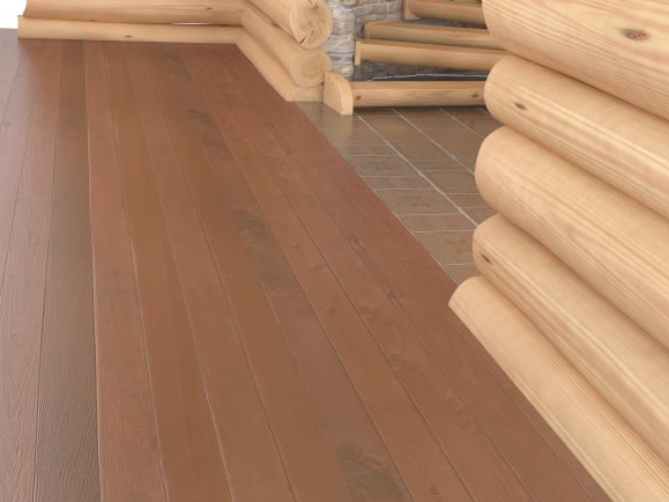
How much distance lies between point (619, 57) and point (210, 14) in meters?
8.76

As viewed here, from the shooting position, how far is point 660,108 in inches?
125

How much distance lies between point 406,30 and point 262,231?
4512mm

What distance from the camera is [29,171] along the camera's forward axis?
6500mm

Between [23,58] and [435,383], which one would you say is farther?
[23,58]

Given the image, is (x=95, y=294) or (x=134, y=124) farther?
(x=134, y=124)

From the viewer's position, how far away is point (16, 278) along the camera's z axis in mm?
4862

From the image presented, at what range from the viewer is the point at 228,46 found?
1143cm

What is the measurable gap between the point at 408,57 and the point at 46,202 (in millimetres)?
4206

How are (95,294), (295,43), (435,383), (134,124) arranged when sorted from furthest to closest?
(295,43)
(134,124)
(95,294)
(435,383)

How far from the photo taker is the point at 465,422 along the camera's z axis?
375 cm

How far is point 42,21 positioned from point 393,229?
6.85 meters

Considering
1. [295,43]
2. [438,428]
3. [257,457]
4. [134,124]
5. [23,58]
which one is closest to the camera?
[257,457]

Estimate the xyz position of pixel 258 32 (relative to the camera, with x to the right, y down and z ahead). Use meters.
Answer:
(-0.77, -2.22, 10.49)

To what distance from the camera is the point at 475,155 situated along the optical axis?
7.47 m

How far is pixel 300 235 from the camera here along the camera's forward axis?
5.62 metres

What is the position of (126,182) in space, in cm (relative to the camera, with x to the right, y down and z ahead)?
(-128, -42, 639)

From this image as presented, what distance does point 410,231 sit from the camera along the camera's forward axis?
5.77 meters

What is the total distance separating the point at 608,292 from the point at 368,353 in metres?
1.20

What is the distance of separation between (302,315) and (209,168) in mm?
2423

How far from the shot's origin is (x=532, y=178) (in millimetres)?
4039

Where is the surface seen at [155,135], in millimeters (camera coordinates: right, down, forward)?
(-1295, -834, 7516)

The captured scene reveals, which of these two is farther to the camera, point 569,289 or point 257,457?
point 569,289
